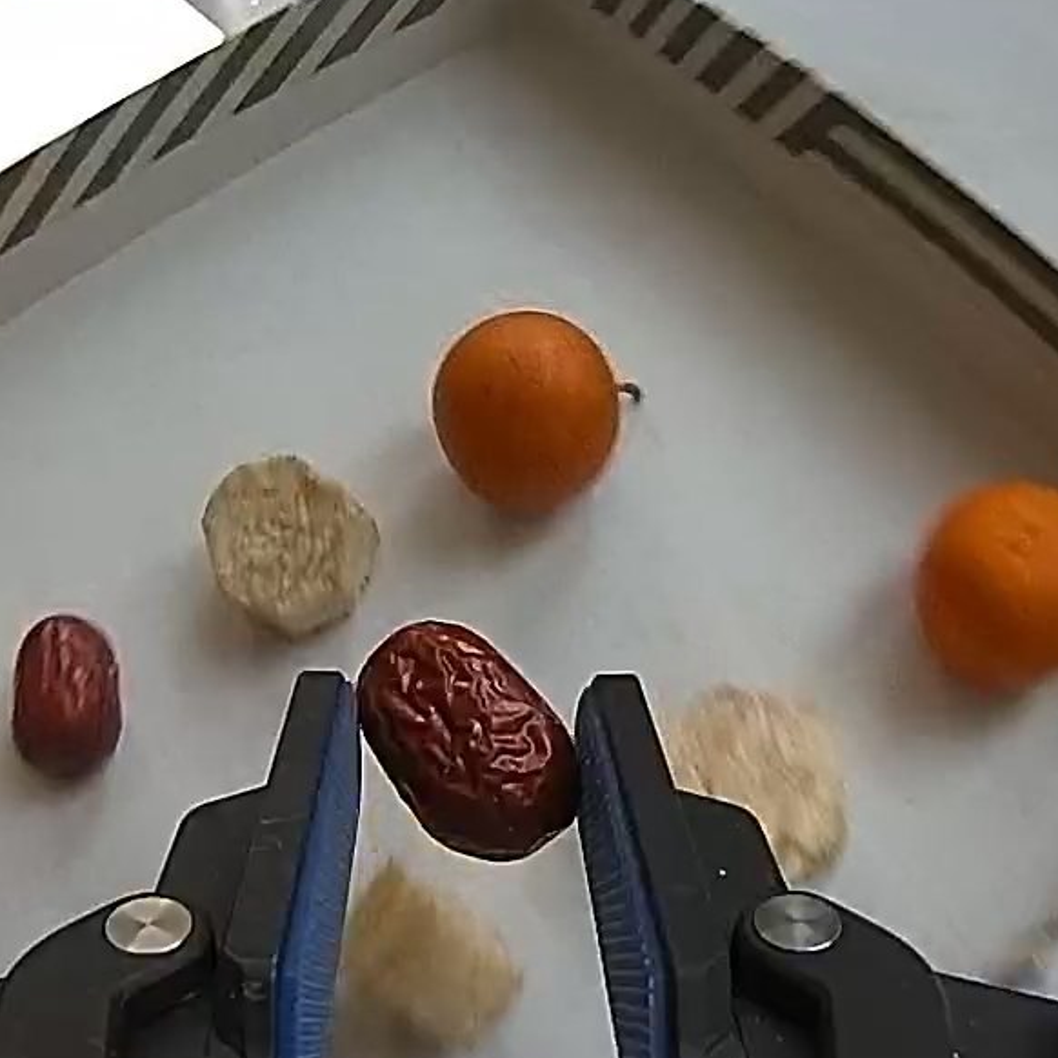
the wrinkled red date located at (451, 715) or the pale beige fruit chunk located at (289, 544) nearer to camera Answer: The wrinkled red date.
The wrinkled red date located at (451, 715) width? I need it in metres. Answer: 0.018 metres.
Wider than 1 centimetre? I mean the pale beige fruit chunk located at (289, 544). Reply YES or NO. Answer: YES.
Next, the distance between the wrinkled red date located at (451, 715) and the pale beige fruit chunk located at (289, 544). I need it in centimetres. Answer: 7.1 centimetres.
